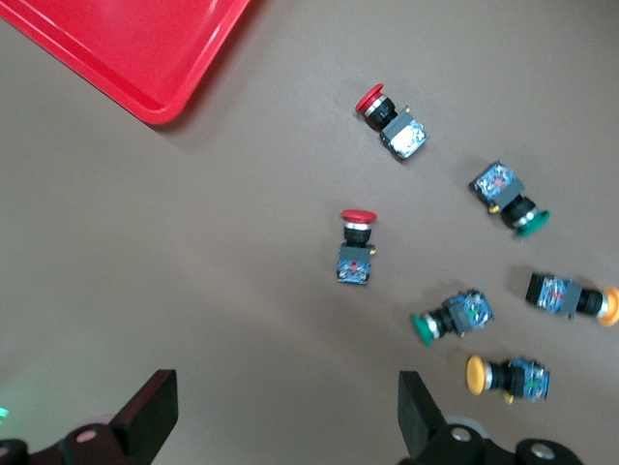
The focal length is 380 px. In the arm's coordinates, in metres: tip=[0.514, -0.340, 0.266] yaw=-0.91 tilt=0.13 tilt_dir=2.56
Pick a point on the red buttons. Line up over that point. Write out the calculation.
Red buttons: pixel (356, 248)
Spot straight below the gripper: (333, 259)
Error right in the image: about 0.027 m
Error up in the image: about 0.017 m
Image right, in the arm's axes = (cos(yaw), sin(yaw)) = (cos(-0.91), sin(-0.91)) = (0.614, -0.790)
Image up, in the arm's axes = (-sin(yaw), cos(yaw)) = (0.790, 0.614)
Move = error right * image right + error up * image up = 0.027 * (0.614, -0.790) + 0.017 * (0.790, 0.614) = (0.030, -0.011) m
New position = tip + move = (0.514, -0.340) + (0.030, -0.011) = (0.544, -0.351) m
Distance to move = sqrt(0.030^2 + (-0.011)^2) = 0.032 m
Lined up before moving (within 0.02 m)? 0.032 >= 0.02, so no
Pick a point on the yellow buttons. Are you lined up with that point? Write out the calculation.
Yellow buttons: pixel (507, 378)
Spot straight below the gripper: (333, 259)
Error right in the image: about 0.186 m
Error up in the image: about -0.123 m
Image right, in the arm's axes = (cos(yaw), sin(yaw)) = (cos(-0.91), sin(-0.91)) = (0.614, -0.790)
Image up, in the arm's axes = (-sin(yaw), cos(yaw)) = (0.790, 0.614)
Move = error right * image right + error up * image up = 0.186 * (0.614, -0.790) + (-0.123) * (0.790, 0.614) = (0.017, -0.222) m
New position = tip + move = (0.514, -0.340) + (0.017, -0.222) = (0.531, -0.562) m
Distance to move = sqrt(0.017^2 + (-0.222)^2) = 0.223 m
Lined up (within 0.02 m)? 0.223 >= 0.02, so no
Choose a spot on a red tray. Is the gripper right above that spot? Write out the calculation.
Red tray: pixel (146, 47)
Spot straight below the gripper: (333, 259)
Error right in the image: about -0.214 m
Error up in the image: about 0.248 m
Image right, in the arm's axes = (cos(yaw), sin(yaw)) = (cos(-0.91), sin(-0.91)) = (0.614, -0.790)
Image up, in the arm's axes = (-sin(yaw), cos(yaw)) = (0.790, 0.614)
Move = error right * image right + error up * image up = -0.214 * (0.614, -0.790) + 0.248 * (0.790, 0.614) = (0.065, 0.321) m
New position = tip + move = (0.514, -0.340) + (0.065, 0.321) = (0.579, -0.019) m
Distance to move = sqrt(0.065^2 + 0.321^2) = 0.328 m
Lined up (within 0.02 m)? 0.328 >= 0.02, so no
